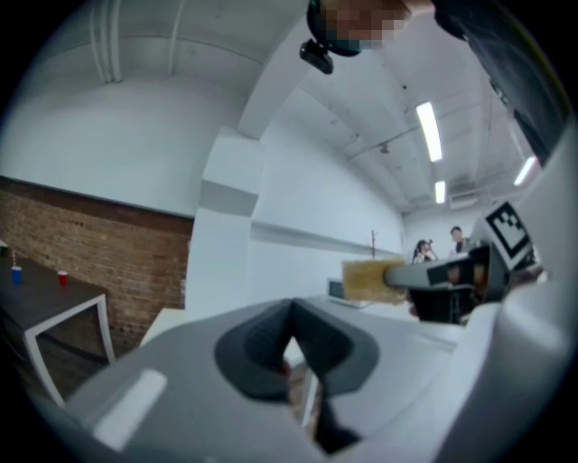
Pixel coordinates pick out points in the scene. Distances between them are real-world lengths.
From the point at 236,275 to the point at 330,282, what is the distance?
0.91 meters

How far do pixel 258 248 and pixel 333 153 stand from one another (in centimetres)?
191.0

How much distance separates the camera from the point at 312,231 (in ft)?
4.64

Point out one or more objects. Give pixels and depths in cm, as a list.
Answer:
- scrubber (372, 278): 14.7 cm

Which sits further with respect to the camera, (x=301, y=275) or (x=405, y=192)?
(x=405, y=192)

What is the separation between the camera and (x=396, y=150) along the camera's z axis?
1922 mm

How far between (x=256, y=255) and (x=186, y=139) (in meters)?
1.17

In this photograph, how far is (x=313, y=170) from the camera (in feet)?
5.29

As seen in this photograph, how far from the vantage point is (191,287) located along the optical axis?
0.73m

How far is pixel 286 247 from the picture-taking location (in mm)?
1319

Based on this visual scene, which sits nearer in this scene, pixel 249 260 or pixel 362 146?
pixel 249 260

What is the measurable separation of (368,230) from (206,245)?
2358 mm

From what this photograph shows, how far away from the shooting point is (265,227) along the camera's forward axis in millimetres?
1216

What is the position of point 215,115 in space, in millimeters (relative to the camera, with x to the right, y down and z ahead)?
(-736, -1149, 1014)

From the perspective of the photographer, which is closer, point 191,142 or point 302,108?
point 191,142

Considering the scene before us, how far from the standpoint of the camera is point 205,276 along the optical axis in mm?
787

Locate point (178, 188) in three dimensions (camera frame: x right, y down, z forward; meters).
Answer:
(-0.803, -0.306, 0.803)

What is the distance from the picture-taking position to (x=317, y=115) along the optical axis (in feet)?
5.15
